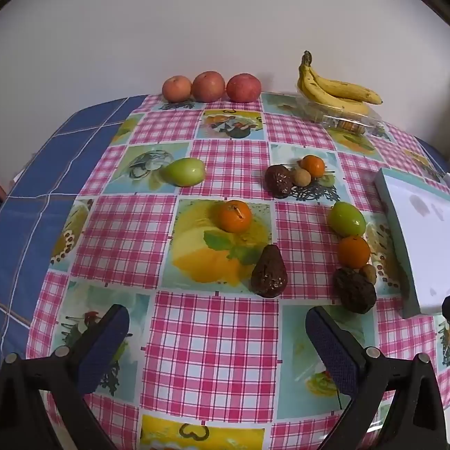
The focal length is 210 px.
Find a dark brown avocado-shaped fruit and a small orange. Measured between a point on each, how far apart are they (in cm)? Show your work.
Dark brown avocado-shaped fruit: at (268, 278), depth ≈ 17.4 cm
Small orange: at (233, 213), depth ≈ 20.7 cm
Gap in the image plane ≈ 6.5 cm
Depth gap = 20.7 - 17.4 = 3.3 cm
Straight-line distance = sqrt(gap in the image plane^2 + depth gap^2) = sqrt(6.5^2 + 3.3^2) = 7.3 cm
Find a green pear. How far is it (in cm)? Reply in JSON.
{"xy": [186, 172], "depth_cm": 24.1}
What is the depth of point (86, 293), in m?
0.200
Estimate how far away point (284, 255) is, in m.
0.213
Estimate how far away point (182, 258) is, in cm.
21.7
